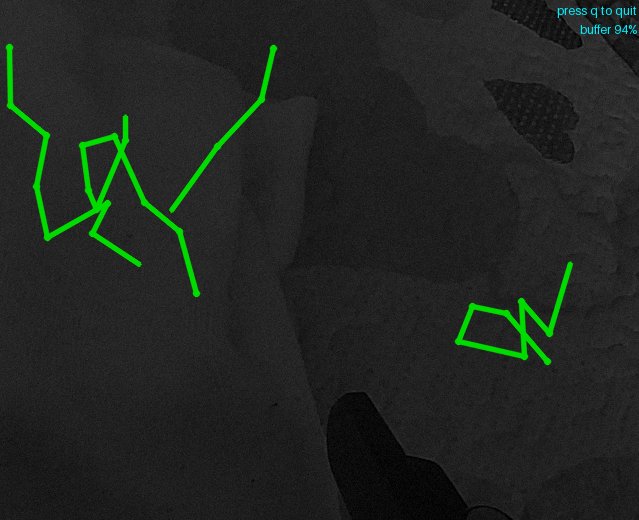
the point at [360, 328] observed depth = 8.4 inches
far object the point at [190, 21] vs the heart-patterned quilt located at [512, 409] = the point at [190, 21]
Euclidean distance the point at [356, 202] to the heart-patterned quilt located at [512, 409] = 4.1 inches
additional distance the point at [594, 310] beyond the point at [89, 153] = 2.7 inches
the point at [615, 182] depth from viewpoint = 11.5 inches
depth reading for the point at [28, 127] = 6.9 inches
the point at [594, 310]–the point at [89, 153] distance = 8.3 inches
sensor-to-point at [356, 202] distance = 9.7 inches
